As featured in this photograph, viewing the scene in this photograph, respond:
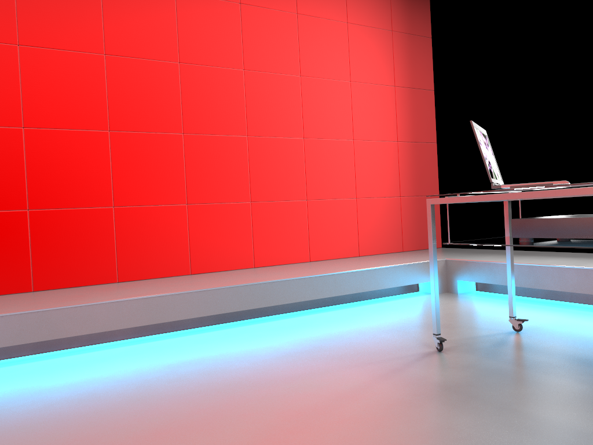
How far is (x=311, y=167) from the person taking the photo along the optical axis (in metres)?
4.18

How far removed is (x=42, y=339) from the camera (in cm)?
244

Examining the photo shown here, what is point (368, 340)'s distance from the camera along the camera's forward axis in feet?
8.30

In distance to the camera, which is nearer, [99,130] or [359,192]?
[99,130]

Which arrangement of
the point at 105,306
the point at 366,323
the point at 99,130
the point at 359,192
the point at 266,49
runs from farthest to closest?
the point at 359,192
the point at 266,49
the point at 99,130
the point at 366,323
the point at 105,306

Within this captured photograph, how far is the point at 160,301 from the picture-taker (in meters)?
2.73

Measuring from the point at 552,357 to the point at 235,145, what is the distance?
8.38 ft

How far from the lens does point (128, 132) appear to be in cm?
344

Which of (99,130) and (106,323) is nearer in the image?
(106,323)

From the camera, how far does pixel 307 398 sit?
5.80 feet

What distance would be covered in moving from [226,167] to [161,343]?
5.02 ft

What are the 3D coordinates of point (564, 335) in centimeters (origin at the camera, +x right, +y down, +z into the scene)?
(127, 53, 243)

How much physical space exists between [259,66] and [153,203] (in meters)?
1.34

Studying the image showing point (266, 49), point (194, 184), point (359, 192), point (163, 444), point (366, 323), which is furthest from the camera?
point (359, 192)

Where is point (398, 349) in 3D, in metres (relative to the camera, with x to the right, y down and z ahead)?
(0.46, 0.58, 2.34)

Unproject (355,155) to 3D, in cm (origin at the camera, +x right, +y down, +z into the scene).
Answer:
(51, -57, 441)

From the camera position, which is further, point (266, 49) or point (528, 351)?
point (266, 49)

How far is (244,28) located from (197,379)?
2.78 meters

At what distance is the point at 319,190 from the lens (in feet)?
13.8

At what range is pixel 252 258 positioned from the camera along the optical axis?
3.89 metres

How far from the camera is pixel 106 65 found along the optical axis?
3.37m

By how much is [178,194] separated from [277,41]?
1.46 meters

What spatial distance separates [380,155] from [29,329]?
312 cm
